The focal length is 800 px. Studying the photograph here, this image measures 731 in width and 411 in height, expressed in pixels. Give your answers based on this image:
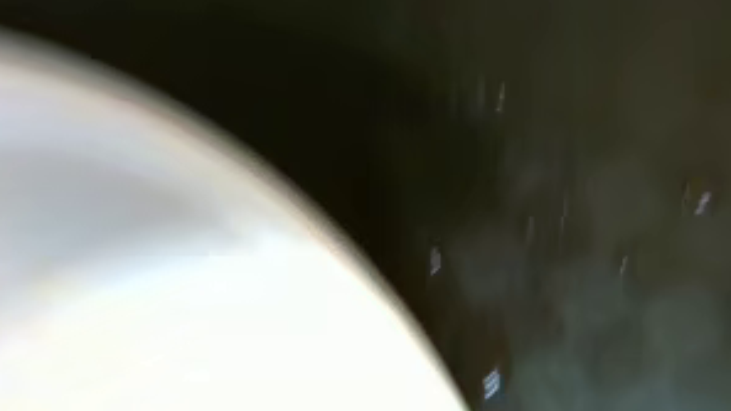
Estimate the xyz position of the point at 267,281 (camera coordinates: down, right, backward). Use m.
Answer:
(0.013, -0.016, -0.140)

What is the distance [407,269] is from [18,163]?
0.07 metres

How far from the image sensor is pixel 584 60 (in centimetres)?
13.5

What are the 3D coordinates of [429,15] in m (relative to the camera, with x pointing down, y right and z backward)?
(-0.032, 0.011, -0.138)

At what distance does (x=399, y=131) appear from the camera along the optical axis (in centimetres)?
14.0

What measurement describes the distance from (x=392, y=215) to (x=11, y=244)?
0.06m

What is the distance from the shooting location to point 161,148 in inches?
5.35

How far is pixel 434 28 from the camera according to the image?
13.8 centimetres

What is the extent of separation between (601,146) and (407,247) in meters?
0.04

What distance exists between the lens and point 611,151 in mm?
136

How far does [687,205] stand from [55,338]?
11.2 cm

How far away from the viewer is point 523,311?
141mm

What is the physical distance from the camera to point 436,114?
0.14 meters

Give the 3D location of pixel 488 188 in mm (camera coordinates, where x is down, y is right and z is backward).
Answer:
(-3, 22, -139)

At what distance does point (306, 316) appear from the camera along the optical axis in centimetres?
13.9

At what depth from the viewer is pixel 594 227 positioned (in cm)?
13.8
